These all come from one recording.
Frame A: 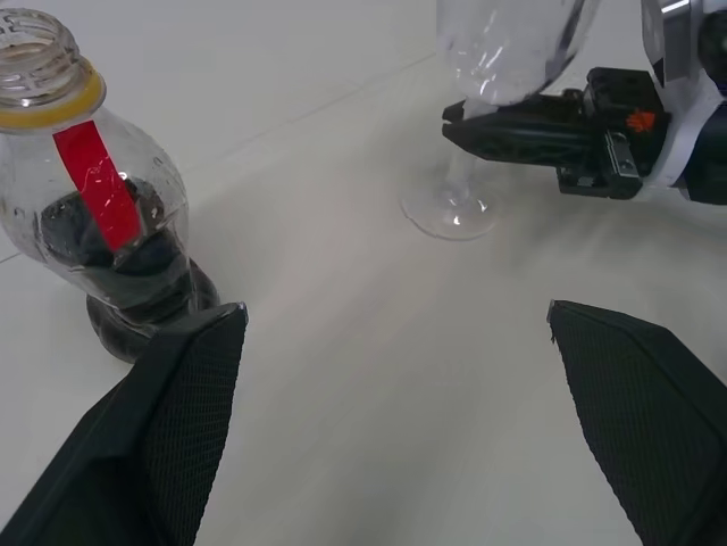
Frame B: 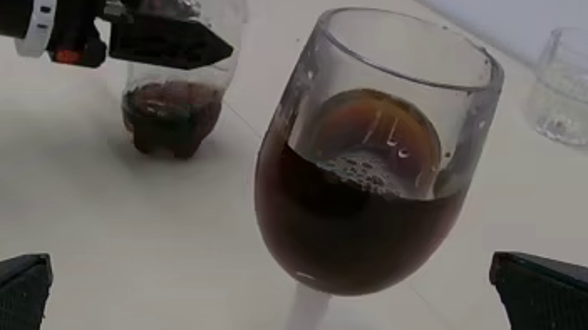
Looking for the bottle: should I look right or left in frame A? right
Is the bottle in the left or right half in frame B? left
